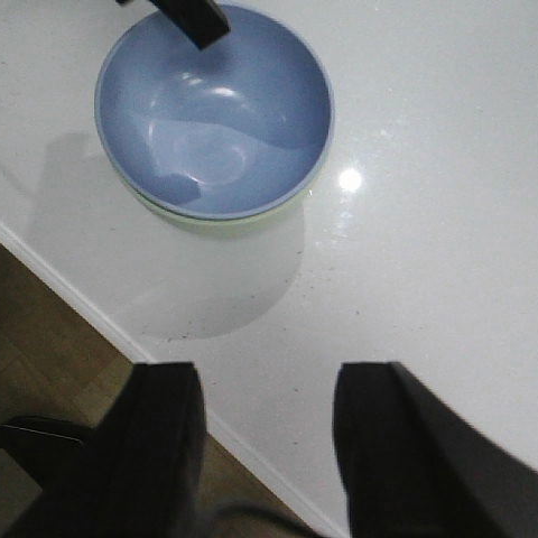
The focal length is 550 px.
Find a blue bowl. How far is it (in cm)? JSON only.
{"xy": [215, 131], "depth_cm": 36.7}
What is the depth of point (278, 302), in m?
0.342
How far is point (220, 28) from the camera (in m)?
0.305
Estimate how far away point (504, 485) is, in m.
0.071
